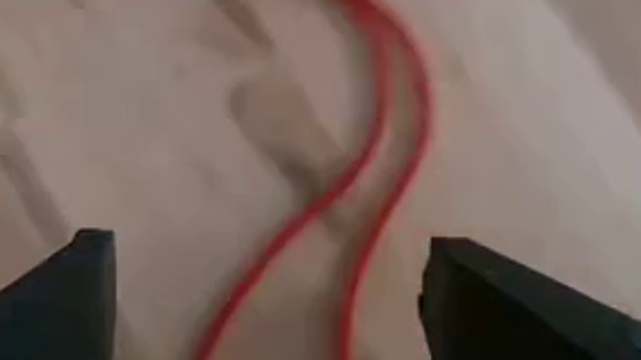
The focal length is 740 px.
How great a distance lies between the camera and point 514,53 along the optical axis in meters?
0.12

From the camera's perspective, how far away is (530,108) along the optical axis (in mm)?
124

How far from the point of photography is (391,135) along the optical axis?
0.12 metres

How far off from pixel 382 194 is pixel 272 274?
22mm

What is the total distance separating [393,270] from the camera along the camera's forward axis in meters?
0.12

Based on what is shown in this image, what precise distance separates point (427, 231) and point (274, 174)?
0.03 metres

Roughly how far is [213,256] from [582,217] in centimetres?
5.8

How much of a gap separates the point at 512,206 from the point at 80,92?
0.07m

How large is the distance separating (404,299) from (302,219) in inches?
0.79

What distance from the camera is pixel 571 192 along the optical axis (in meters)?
0.12

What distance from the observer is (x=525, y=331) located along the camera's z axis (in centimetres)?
8.2

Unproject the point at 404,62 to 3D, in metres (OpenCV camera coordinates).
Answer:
(0.013, -0.020, 0.125)

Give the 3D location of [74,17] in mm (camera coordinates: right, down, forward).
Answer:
(-44, -29, 126)

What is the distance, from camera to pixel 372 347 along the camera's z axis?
0.392 feet

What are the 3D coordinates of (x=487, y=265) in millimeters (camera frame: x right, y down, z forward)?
(20, 10, 96)

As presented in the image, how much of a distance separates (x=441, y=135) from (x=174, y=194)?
0.04m

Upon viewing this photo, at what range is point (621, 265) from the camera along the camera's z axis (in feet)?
0.40

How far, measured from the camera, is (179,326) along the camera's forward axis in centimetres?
12.0
